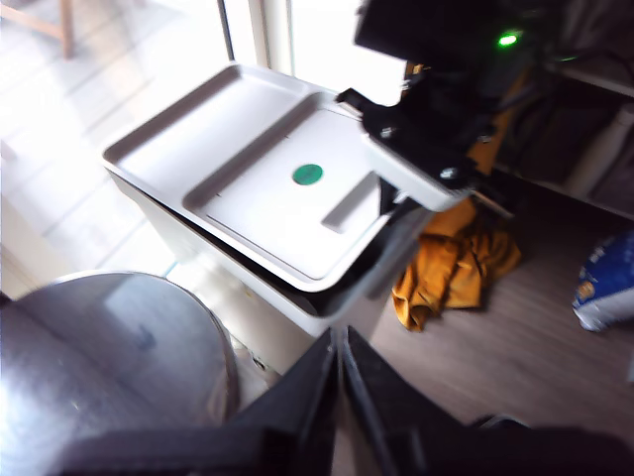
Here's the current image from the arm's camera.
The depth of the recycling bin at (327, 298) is 18.4 inches.
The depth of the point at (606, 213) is 54.0 inches.
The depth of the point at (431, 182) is 11.0 inches.
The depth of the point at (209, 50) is 38.6 inches.
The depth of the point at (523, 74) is 11.5 inches.
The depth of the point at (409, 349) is 45.1 inches.
